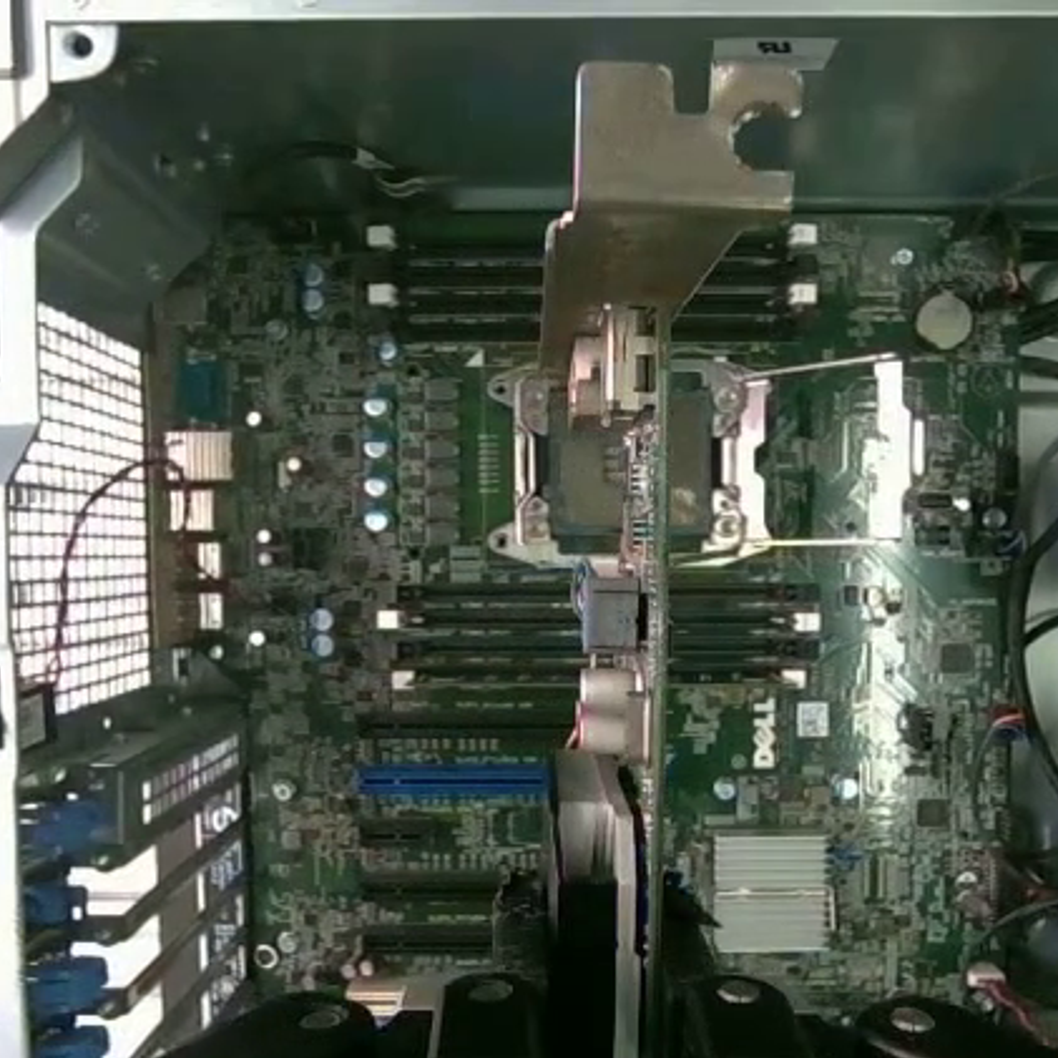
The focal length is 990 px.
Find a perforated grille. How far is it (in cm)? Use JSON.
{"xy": [91, 400], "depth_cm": 28.8}
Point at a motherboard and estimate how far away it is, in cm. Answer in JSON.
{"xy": [410, 508], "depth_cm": 36.3}
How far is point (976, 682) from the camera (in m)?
0.37
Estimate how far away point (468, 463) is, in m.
0.36
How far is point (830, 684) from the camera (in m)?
0.37
